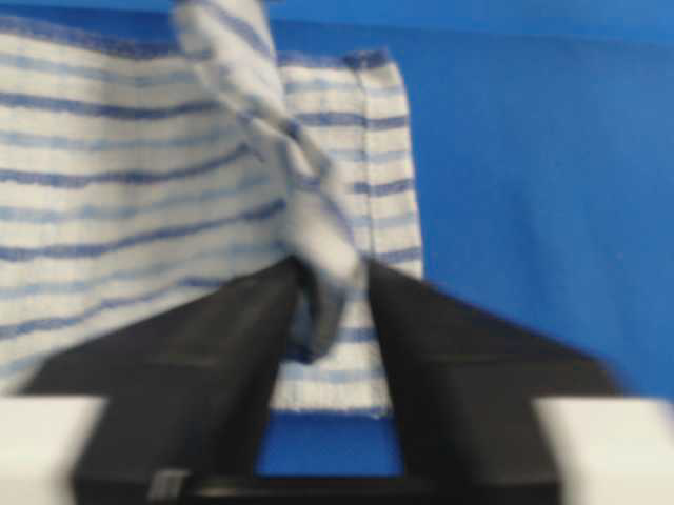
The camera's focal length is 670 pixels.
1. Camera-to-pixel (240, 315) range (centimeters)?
11.5
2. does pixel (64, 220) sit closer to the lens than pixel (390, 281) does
no
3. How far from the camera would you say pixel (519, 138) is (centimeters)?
27.5
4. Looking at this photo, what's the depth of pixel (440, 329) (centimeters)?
10.6
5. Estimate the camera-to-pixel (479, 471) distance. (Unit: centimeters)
8.4
